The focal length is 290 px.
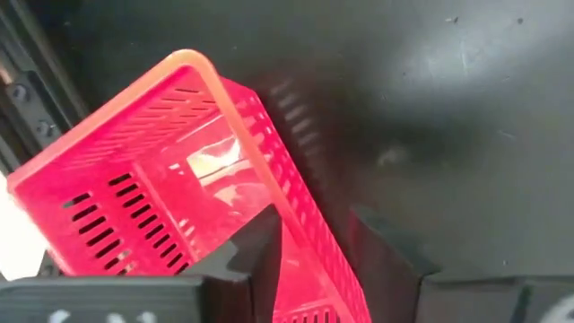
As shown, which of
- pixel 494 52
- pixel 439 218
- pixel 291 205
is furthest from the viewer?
pixel 439 218

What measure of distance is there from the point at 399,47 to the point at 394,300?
4.01 inches

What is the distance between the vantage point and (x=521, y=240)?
14.3 cm

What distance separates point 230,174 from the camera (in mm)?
151

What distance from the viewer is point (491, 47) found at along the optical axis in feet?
0.386

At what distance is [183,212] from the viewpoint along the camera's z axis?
6.49 inches

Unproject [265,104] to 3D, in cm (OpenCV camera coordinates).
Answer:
(-1.2, -3.0, 14.4)

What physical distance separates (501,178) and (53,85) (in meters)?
0.232

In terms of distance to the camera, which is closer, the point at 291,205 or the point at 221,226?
the point at 291,205

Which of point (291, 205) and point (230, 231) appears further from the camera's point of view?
point (230, 231)

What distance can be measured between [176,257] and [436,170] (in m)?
0.145

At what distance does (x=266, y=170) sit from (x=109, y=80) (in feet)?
0.401

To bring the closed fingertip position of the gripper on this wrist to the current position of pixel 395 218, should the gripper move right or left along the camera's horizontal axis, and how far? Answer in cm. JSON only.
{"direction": "right", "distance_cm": 4.5}

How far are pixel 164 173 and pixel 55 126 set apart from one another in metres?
0.061

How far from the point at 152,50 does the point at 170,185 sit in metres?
0.071

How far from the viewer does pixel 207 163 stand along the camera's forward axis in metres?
0.152

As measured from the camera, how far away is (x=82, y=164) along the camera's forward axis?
122 millimetres

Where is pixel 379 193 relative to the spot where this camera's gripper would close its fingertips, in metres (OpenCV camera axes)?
(0.036, -0.004, 0.039)

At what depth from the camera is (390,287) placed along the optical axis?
0.071 m

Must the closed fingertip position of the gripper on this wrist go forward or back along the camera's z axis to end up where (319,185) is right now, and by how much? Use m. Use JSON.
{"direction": "forward", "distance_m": 0.044}

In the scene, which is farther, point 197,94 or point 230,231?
point 230,231

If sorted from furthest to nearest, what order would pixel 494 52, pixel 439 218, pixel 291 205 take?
pixel 439 218, pixel 494 52, pixel 291 205

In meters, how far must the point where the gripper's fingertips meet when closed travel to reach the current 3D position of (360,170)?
0.048

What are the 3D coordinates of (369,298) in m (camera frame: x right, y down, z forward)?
(0.024, 0.039, 0.085)

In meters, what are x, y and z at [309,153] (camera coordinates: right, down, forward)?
(0.010, -0.005, 0.149)

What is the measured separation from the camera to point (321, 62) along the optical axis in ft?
0.434

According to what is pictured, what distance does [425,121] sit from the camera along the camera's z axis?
13.2 centimetres
